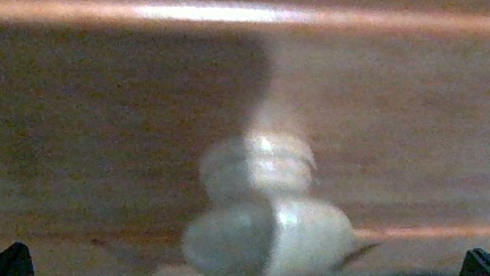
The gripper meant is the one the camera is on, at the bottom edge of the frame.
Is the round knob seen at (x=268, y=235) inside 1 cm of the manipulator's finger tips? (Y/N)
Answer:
N
